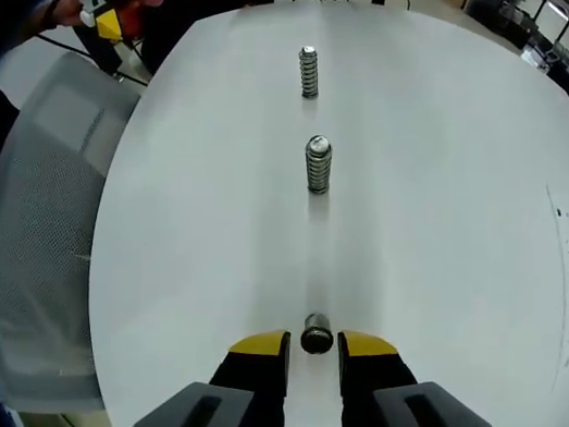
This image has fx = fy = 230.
For this image, is the surface at 280,235 less than 4 inches away from the camera?
=> No
How far is the surface at 125,124 from me, looking through this camera? No need to be exact.
=> It's roughly 10 inches from the lens.
Can you measure the surface at 214,211 to the surface at 125,124? No need to be exact.
=> It's about 9 inches.
Tell me if the surface at 214,211 is nearer to the camera than 14 inches.
=> Yes
how about the surface at 359,282, is it farther than 3 inches from the camera
=> Yes
How far is the surface at 336,118 from me, looking through this camera? No need to be exact.
=> 8 inches.
Length of the straight line joining the surface at 321,224 and the surface at 336,118? No need to be exact.
=> Roughly 4 inches in a straight line.
Say the depth of the surface at 321,224. No need to be exact.
=> About 7 inches.
